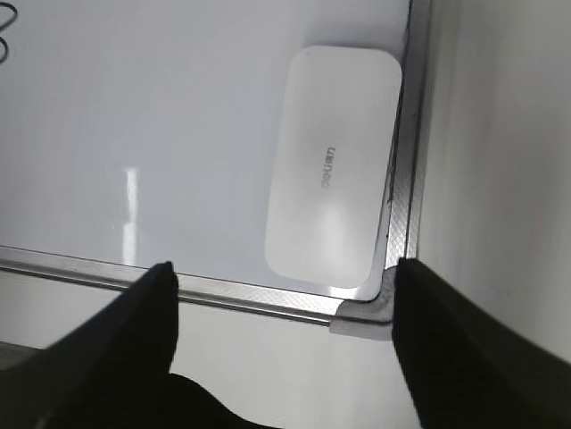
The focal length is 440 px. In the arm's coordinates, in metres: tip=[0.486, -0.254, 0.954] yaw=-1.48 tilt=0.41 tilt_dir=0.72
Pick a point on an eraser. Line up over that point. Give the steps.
Eraser: at (332, 172)
Spot straight below the gripper: (335, 221)
Error right in the picture ≈ -0.003 m
Error up in the picture ≈ 0.027 m
Picture right, in the arm's axes = (cos(yaw), sin(yaw)) = (cos(-1.48), sin(-1.48)) = (0.091, -0.996)
Picture up, in the arm's axes = (-sin(yaw), cos(yaw)) = (0.996, 0.091)
Move = error right · picture right + error up · picture up = -0.003 · (0.091, -0.996) + 0.027 · (0.996, 0.091) = (0.027, 0.005) m
Goal = tip + move = (0.486, -0.254) + (0.027, 0.005) = (0.513, -0.249) m
Distance to move = √(0.027² + 0.005²) = 0.027 m
Lined up before moving (within 0.02 m)? 0.027 ≥ 0.02, so no
